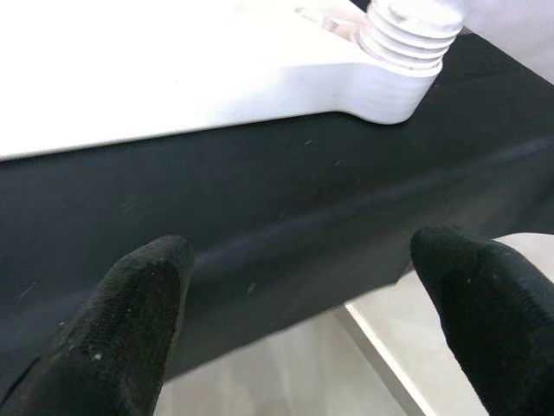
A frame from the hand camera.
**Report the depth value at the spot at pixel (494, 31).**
Around 370 millimeters.

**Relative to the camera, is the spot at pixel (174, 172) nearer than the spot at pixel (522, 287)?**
nope

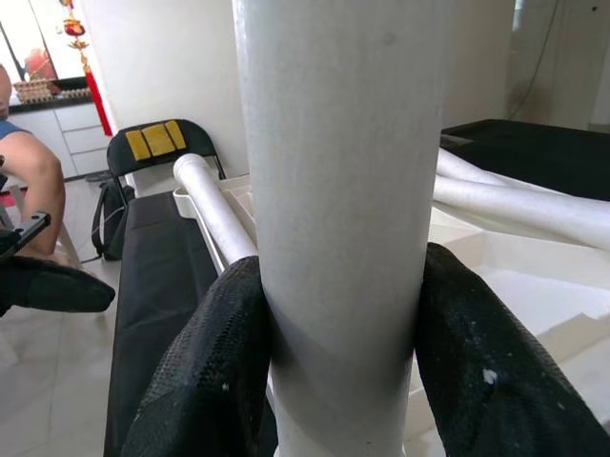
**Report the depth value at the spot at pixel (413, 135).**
Around 60 millimeters.

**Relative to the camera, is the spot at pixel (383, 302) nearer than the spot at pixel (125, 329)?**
yep

